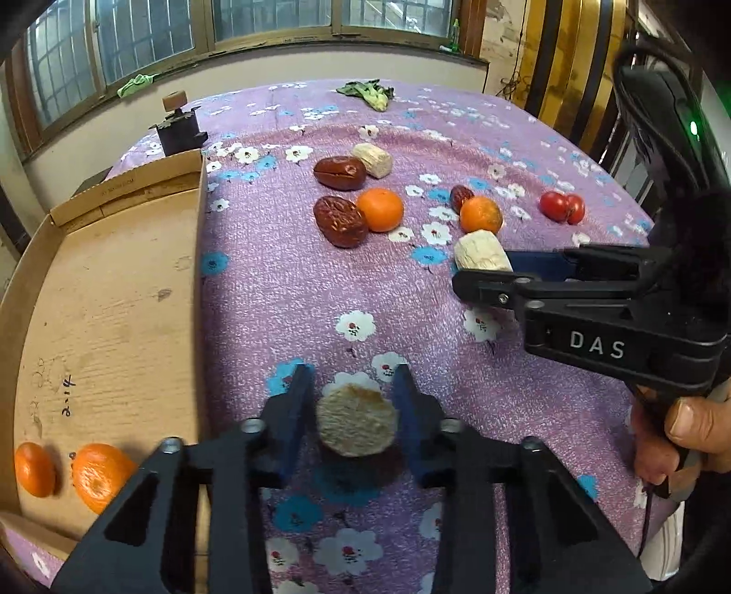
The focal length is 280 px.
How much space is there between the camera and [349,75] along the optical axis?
39.17 inches

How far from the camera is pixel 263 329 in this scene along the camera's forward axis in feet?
0.479

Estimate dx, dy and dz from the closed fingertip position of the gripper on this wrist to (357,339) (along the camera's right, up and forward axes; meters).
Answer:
(0.003, 0.014, 0.013)

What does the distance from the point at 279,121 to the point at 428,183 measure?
256mm

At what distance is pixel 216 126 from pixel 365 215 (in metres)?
0.369

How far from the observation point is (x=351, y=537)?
0.085m

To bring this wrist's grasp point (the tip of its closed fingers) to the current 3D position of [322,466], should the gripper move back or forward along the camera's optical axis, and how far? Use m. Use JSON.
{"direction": "back", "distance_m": 0.025}

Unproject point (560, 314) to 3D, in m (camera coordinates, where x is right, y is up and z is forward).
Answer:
(0.070, -0.005, 0.076)

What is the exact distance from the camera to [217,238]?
0.622 ft

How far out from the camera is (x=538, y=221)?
0.715ft

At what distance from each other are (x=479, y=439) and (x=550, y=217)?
0.254m

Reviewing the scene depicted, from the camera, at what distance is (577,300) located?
0.080 meters

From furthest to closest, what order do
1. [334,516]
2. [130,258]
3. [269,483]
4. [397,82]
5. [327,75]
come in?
[327,75] → [397,82] → [130,258] → [334,516] → [269,483]

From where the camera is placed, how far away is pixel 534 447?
62 mm

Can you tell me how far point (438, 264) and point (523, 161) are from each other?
0.927ft

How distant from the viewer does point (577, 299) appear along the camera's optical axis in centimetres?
8.0

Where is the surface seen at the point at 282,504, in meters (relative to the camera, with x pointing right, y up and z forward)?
(-0.029, -0.087, 0.094)

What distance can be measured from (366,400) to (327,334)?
0.049 meters

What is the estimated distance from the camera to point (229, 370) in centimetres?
13.1

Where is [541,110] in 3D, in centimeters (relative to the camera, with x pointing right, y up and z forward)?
(99.9, 99.7, 97.0)

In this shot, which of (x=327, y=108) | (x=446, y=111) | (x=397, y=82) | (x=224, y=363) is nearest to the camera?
(x=224, y=363)

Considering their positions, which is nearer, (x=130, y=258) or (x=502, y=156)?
(x=130, y=258)

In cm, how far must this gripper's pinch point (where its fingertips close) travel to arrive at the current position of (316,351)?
2.1

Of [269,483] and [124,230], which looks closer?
[269,483]

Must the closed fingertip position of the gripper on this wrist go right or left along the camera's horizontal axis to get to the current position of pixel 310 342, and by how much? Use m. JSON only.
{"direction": "left", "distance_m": 0.021}

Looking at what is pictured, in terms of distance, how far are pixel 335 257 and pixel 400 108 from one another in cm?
38.2

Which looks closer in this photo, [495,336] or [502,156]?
[495,336]
